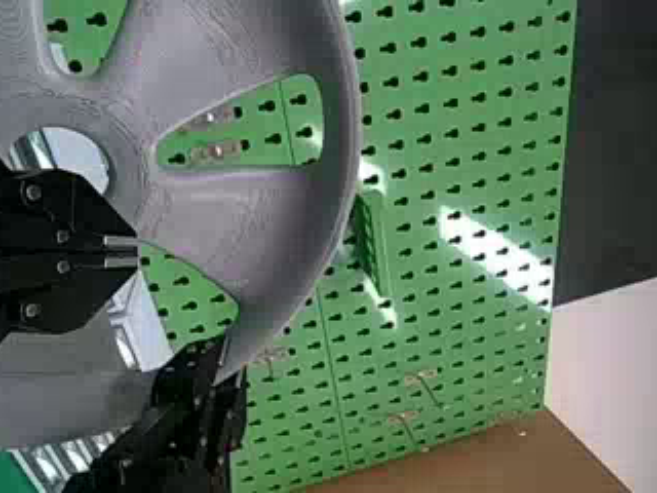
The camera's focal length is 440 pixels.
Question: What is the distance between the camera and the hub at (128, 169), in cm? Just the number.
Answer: 18.7

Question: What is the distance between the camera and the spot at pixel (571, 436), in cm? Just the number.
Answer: 104.0

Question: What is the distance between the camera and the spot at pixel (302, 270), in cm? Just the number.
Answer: 26.2

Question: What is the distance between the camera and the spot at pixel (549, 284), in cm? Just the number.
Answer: 93.3

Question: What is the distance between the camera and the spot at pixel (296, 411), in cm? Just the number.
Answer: 90.3

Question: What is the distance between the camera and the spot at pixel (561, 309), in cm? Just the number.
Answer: 110.3

